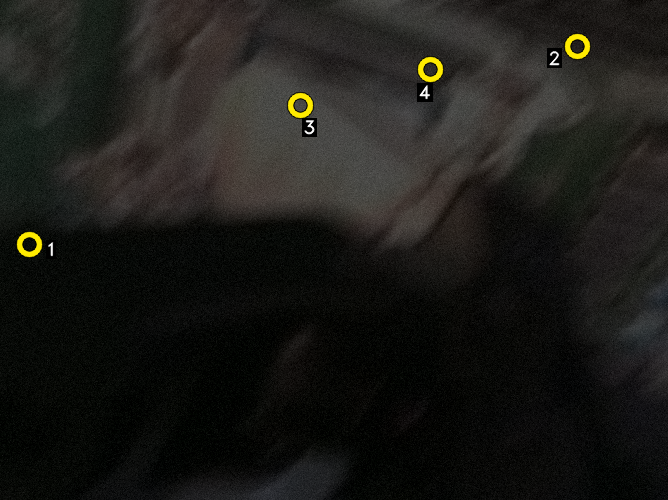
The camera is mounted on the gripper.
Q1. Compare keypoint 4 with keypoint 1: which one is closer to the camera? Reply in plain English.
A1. Of keypoint 4 and keypoint 1, the shallower in depth is keypoint 1.

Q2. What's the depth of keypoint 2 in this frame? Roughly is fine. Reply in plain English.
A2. Relative to the camera, keypoint 2 sits at a depth of 8 inches.

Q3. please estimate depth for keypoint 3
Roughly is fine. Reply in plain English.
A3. From the viewpoint of this photo, keypoint 3 is 8 inches away.

